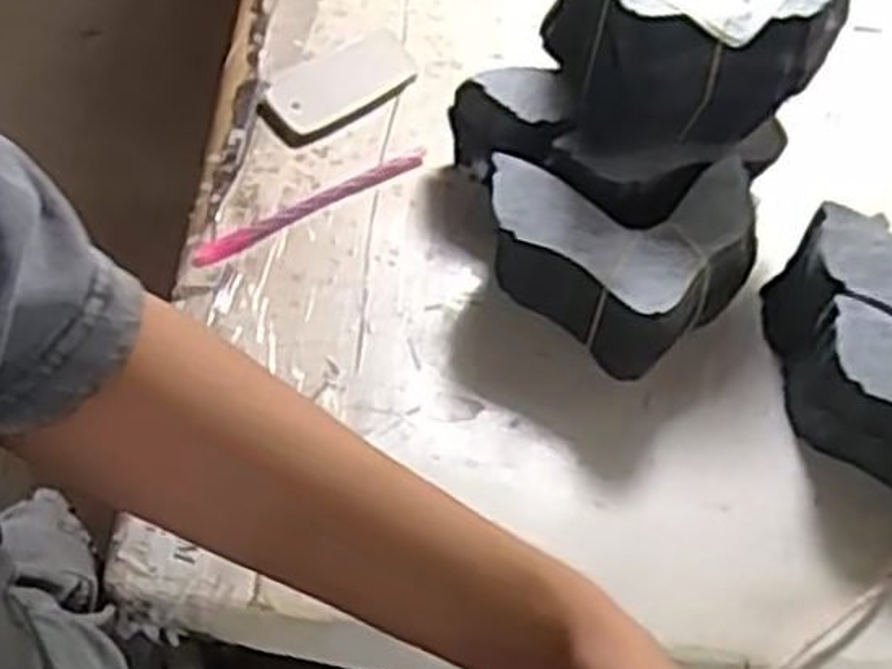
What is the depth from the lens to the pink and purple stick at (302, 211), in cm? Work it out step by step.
Edge pixels: (190, 264), (420, 152)
Physical size parallel to the image plane ≈ 17.9 cm
Apparent size = √((420 - 190)² + (264 - 152)²) = 256 px
Focal length ≈ 1100 px
Distance from the camera = focal length · physical size / apparent size = 1100 · 17.9 / 256 = 76.9 cm
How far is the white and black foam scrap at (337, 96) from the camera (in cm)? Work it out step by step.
Edge pixels: (265, 124), (408, 52)
Physical size parallel to the image plane ≈ 11.8 cm
Apparent size = √((408 - 265)² + (124 - 52)²) = 160 px
Distance from the camera = focal length · physical size / apparent size = 1100 · 11.8 / 160 = 81.1 cm
